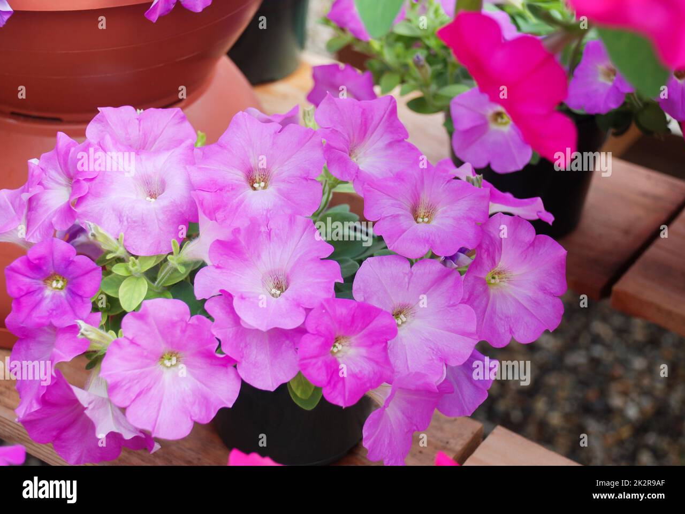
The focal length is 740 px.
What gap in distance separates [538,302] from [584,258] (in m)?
0.37

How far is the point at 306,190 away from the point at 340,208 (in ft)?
0.34

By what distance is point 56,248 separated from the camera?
0.47 m

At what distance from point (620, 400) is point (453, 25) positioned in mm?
1475

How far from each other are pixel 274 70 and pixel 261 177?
0.64m

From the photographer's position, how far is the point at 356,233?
0.57 m

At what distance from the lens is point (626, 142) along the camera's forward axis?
124 centimetres

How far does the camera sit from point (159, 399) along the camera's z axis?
16.8 inches

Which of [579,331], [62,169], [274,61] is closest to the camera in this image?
[62,169]

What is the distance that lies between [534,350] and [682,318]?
3.28 ft

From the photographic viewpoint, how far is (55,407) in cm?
46

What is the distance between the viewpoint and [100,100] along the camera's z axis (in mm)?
622

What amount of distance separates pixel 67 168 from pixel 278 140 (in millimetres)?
145

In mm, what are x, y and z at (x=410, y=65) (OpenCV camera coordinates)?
(75, -214, 822)

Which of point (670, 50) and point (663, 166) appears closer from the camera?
point (670, 50)

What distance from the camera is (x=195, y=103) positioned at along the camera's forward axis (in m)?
0.71

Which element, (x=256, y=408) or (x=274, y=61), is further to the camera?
(x=274, y=61)

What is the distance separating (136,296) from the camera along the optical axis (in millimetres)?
474

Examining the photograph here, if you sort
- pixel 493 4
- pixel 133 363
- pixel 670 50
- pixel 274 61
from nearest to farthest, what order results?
1. pixel 670 50
2. pixel 133 363
3. pixel 493 4
4. pixel 274 61

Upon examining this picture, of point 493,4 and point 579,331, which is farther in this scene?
point 579,331

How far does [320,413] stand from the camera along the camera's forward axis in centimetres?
56

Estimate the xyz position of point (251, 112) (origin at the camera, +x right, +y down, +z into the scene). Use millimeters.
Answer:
(-70, -112, 572)

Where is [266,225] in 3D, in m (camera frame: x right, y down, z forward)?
(-0.05, -0.02, 0.46)
